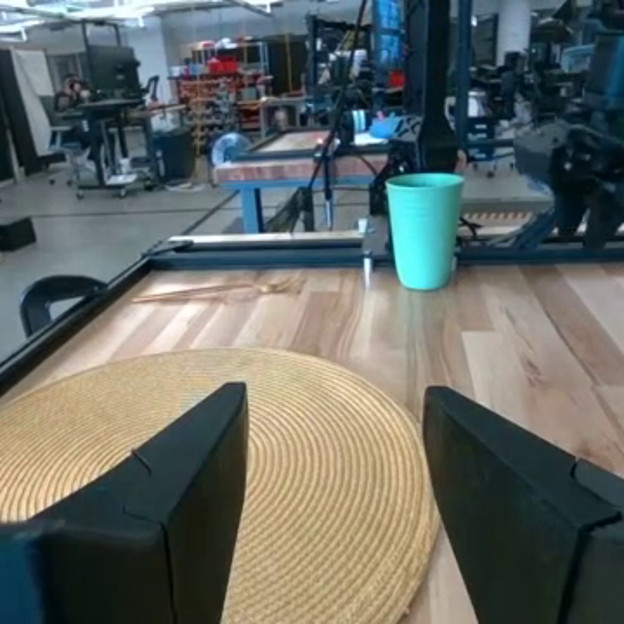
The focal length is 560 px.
Find the distance between the round woven placemat near column 338, row 520 and the camera. Answer in a sentence. -> Measured from the camera, the round woven placemat near column 338, row 520 is 32.4 cm away.
How far is the round woven placemat near column 338, row 520 from the tool's pointing line, up or down, in the wrist camera image? Answer in a sentence. -> The up/down offset of the round woven placemat near column 338, row 520 from the tool axis, in the gripper's own frame, is 16.6 cm down.
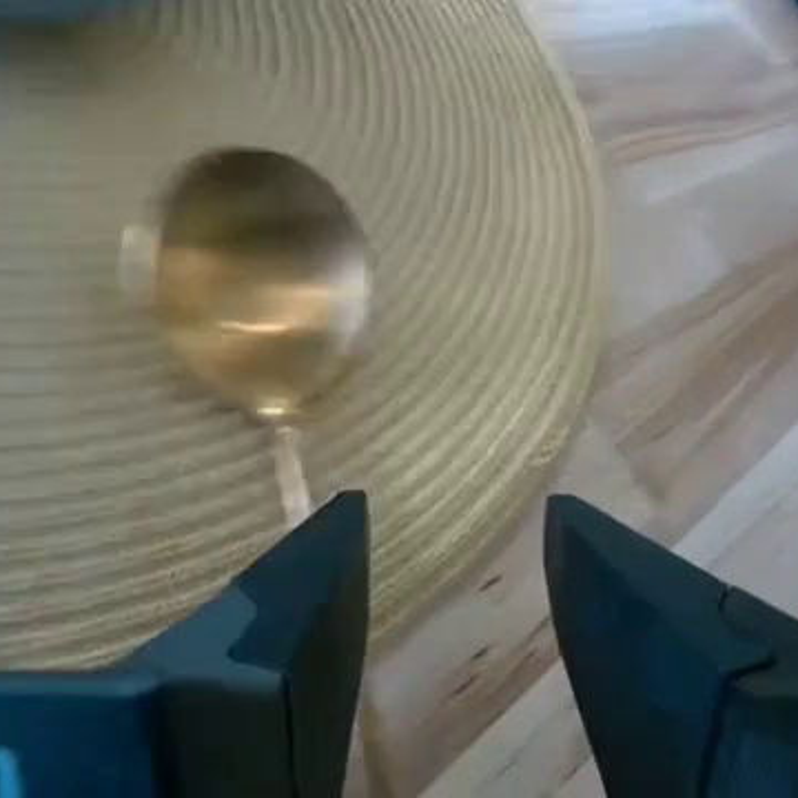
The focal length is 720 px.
Find the distance between the gold spoon near column 249, row 251 and the camera. Answer in a sentence. -> Measured from the camera, the gold spoon near column 249, row 251 is 15.8 cm away.
How far is the gold spoon near column 249, row 251 from the tool's pointing line, up or down, in the wrist camera image? Answer in a sentence. -> The up/down offset of the gold spoon near column 249, row 251 from the tool axis, in the gripper's own frame, is 3.3 cm up.
